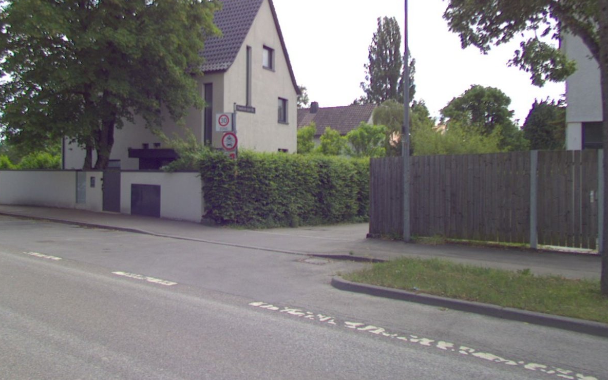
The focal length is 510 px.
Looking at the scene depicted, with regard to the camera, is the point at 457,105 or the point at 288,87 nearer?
the point at 288,87

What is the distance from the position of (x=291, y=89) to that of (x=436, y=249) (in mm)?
20456

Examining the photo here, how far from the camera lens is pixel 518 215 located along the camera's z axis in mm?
10777

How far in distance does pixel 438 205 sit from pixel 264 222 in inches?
272

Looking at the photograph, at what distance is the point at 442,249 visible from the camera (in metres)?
10.8

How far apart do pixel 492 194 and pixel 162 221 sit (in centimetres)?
1039

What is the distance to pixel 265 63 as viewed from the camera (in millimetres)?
28115

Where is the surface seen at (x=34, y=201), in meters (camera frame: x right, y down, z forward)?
(-12.34, 0.51, 22.35)

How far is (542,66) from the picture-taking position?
32.5 ft

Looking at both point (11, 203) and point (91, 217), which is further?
point (11, 203)

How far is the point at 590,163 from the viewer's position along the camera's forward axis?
10.0 meters

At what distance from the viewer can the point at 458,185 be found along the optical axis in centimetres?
1143

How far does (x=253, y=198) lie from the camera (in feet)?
54.4

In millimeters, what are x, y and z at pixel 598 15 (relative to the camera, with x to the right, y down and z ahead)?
(3557, -2076, 6546)

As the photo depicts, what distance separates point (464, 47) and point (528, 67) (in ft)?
3.85

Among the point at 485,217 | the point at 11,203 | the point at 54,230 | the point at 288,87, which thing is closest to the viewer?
the point at 485,217

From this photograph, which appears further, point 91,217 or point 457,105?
point 457,105

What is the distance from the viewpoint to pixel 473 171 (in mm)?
11224

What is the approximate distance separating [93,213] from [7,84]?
255 inches

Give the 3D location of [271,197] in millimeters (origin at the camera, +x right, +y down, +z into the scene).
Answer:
(-1143, 264, 17539)

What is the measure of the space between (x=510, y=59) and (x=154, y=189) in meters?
11.9

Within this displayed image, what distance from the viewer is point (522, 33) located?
972 cm

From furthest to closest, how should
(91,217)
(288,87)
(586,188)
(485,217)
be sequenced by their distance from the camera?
1. (288,87)
2. (91,217)
3. (485,217)
4. (586,188)
